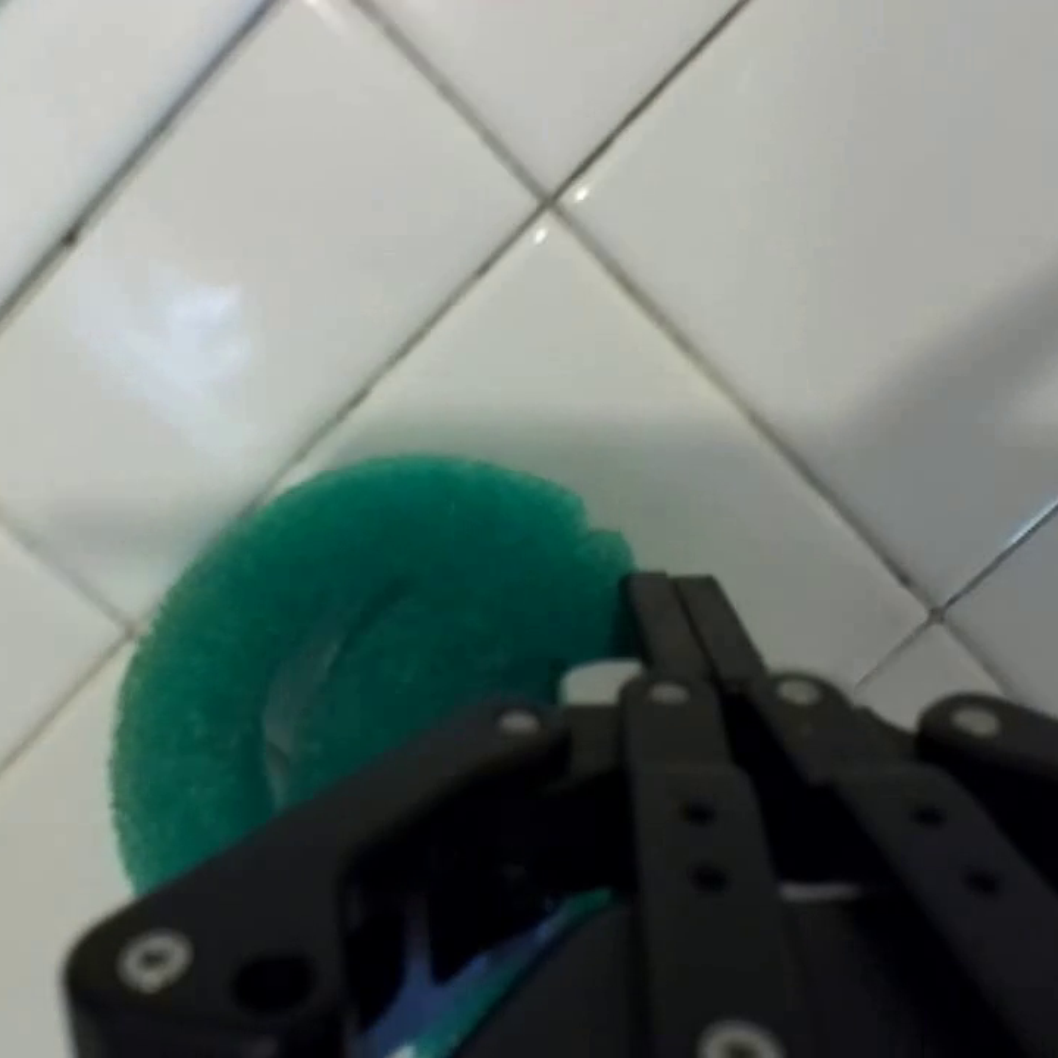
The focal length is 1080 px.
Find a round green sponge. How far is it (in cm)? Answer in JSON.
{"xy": [401, 597], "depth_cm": 16.4}
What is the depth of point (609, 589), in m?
0.162
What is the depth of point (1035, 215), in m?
0.193
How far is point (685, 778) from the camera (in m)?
0.104
